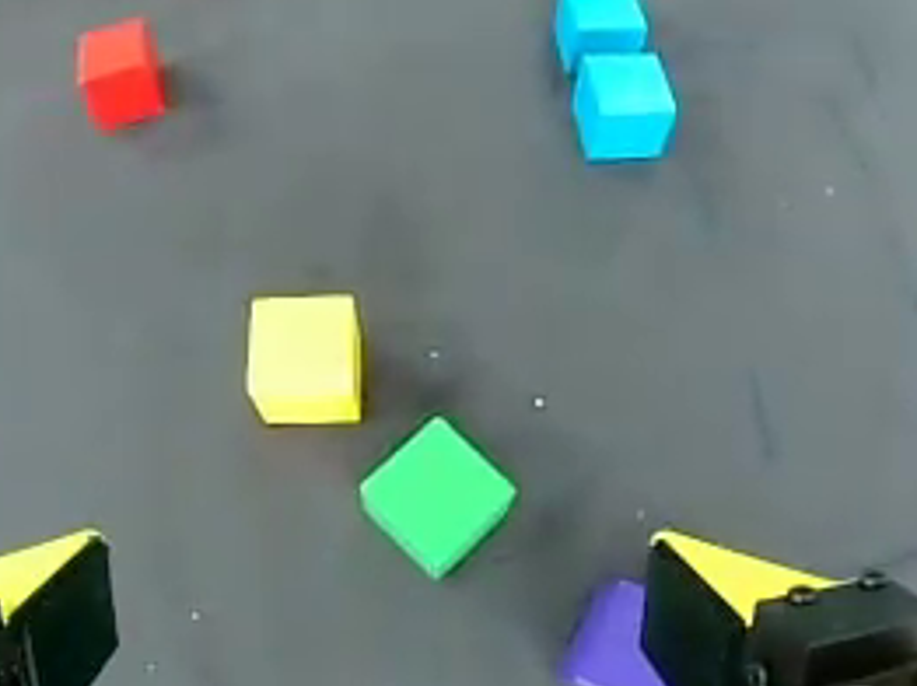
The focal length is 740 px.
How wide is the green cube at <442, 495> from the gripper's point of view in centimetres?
About 3.3 centimeters.
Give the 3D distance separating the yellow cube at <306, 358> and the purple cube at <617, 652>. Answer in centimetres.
About 11.6 centimeters.
